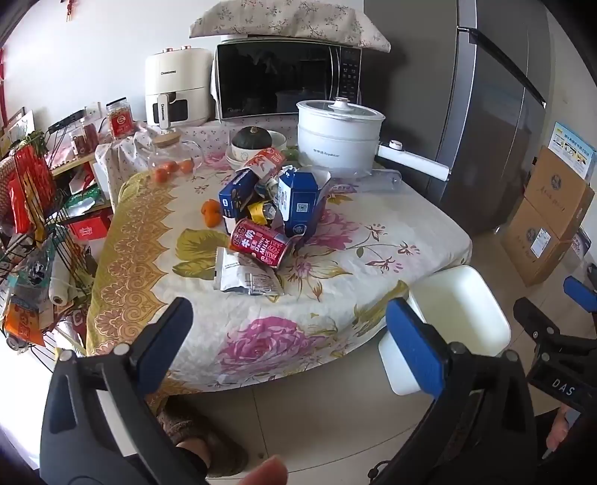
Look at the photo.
Q1. Does the red milk can at pixel 260,244 fit in 120 millimeters of space side to side? Yes or no?
A1. Yes.

Q2. Does the silver wrapper at pixel 244,276 fit in 120 millimeters of space side to side? Yes or no?
A2. Yes.

Q3. The bowl at pixel 242,153 or the red packet at pixel 267,160: which one is nearer the camera?
A3. The red packet.

Q4. depth of the floral tablecloth at pixel 261,336
A4. 276 millimeters.

Q5. For this image, determine the depth of the microwave at pixel 287,78.
A5. 571 millimeters.

